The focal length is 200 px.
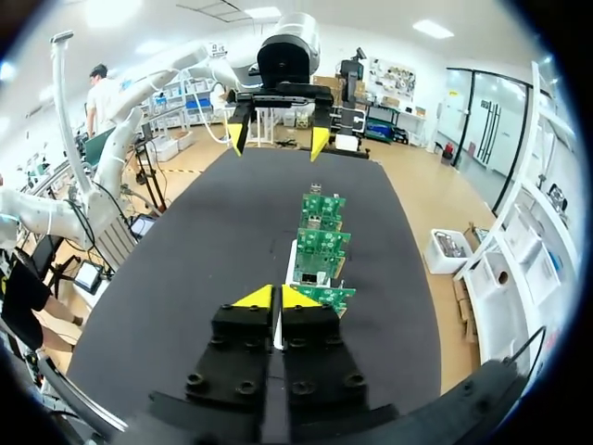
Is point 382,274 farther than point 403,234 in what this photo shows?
No

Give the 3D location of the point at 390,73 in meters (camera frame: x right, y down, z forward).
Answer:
(2.321, -3.099, 2.932)

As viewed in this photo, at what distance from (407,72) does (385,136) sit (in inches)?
69.13

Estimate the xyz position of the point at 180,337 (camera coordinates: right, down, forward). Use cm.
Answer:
(-16.7, 19.7, 24.0)

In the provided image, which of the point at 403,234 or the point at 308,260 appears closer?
the point at 308,260

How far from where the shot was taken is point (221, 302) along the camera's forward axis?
301 millimetres

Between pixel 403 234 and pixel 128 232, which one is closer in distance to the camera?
pixel 403 234

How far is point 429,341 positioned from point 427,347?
0.040 feet

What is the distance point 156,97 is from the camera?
260.0cm

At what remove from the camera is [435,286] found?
1044 millimetres

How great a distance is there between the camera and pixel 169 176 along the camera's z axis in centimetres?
226.8

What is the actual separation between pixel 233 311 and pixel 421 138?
16.465 feet

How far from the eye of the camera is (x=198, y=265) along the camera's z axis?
0.36 meters

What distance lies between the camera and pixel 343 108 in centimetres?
233.0

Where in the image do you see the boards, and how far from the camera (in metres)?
[320, 245], 0.246 metres

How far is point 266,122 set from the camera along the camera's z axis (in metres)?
3.03

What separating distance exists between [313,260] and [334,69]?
4.38 metres

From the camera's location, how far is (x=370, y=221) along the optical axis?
0.47m
